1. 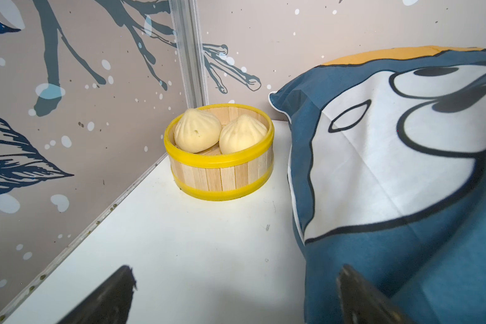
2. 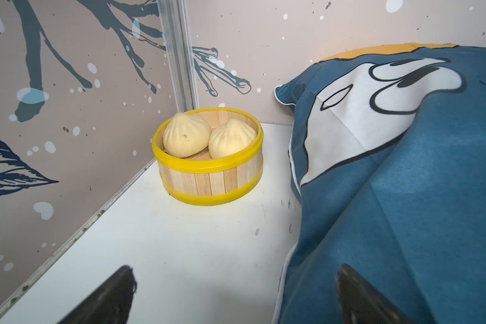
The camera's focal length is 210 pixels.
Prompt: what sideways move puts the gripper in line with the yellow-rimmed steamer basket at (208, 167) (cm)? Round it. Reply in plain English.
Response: It comes to 3 cm to the left.

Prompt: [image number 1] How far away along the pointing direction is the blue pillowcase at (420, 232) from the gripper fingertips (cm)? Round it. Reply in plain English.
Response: About 1 cm.

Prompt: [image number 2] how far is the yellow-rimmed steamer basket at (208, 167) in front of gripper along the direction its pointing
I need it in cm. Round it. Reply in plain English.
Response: 15 cm forward.

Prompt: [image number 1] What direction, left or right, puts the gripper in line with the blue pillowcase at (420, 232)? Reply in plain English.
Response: That's right.

